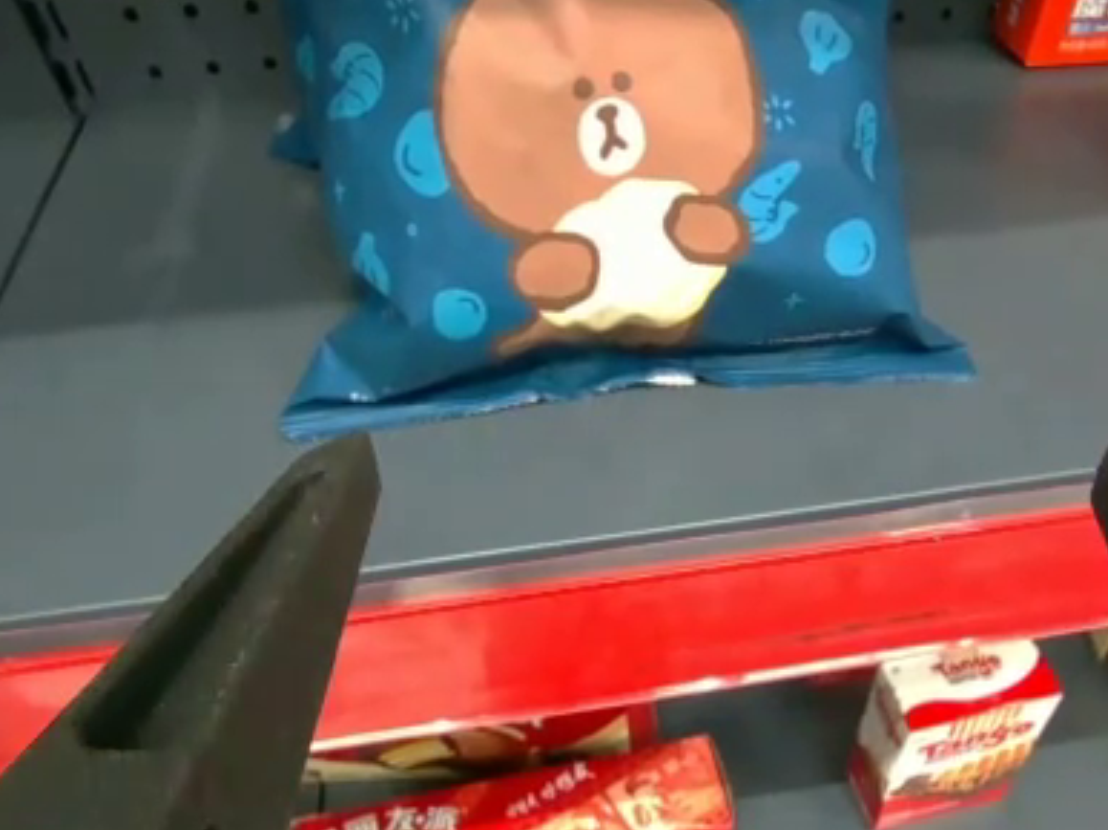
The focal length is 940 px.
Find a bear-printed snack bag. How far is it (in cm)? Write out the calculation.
Pixel: (609, 168)
Edge pixels: (328, 209), (899, 209)
Span in the image = 899 - 328 = 571 px
Real span ≈ 16.4 cm
Distance from the camera = focal length · real span / span in the image = 940 · 16.4 / 571 = 27.0 cm
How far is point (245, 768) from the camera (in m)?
0.084
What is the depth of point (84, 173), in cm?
38.6
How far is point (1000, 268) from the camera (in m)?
0.347
